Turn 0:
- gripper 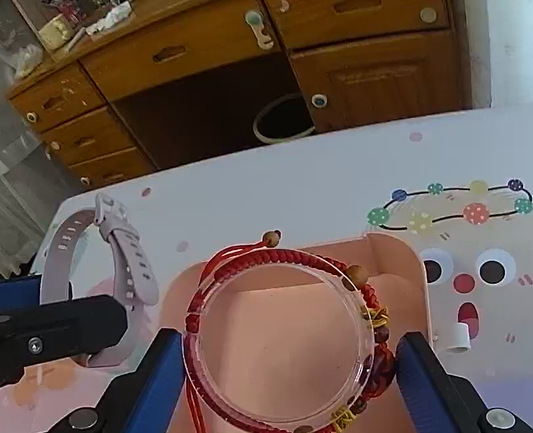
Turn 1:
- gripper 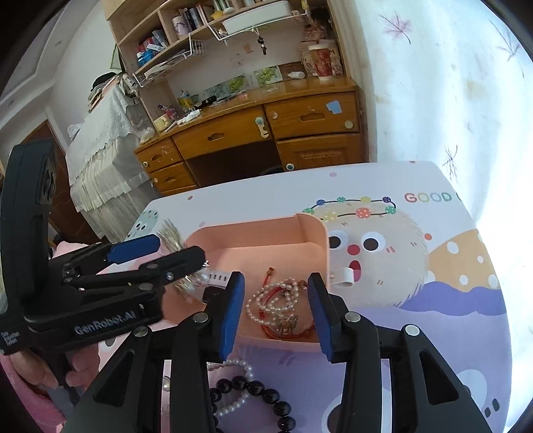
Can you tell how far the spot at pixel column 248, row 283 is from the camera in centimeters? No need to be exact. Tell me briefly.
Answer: The depth is 23 centimeters.
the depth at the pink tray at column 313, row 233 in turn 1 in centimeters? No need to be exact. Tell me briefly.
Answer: Maybe 22 centimeters.
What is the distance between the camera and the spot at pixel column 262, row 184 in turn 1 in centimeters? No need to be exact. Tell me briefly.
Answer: Close to 37 centimeters.
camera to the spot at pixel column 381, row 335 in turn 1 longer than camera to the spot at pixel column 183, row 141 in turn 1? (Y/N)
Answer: N.
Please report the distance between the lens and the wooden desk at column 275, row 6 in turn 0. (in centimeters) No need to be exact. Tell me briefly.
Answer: Looks like 71 centimeters.
